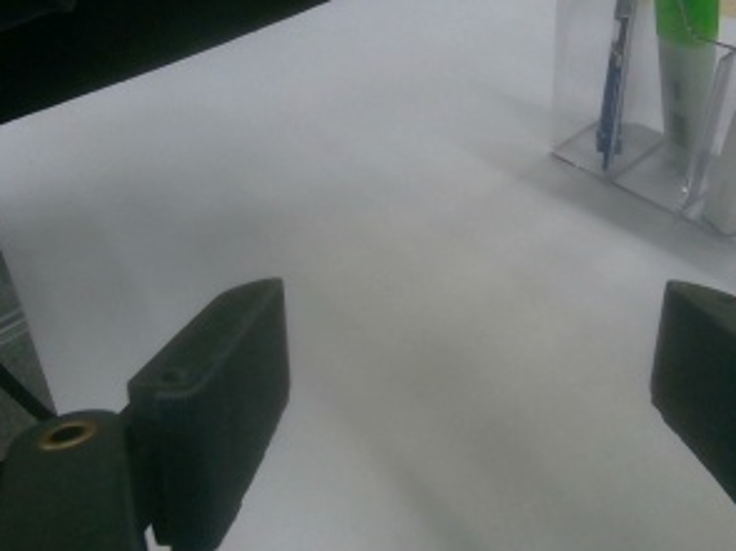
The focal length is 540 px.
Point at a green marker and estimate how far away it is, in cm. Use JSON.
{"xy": [694, 8], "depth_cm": 20.7}
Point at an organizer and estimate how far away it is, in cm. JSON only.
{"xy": [732, 130], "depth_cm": 21.6}
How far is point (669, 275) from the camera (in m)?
0.239
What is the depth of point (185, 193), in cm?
32.5
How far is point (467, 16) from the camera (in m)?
0.461
